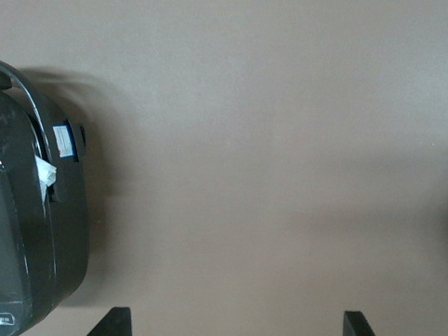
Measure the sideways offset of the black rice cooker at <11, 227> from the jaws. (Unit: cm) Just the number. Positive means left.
29.3
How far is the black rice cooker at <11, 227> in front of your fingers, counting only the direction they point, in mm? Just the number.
270
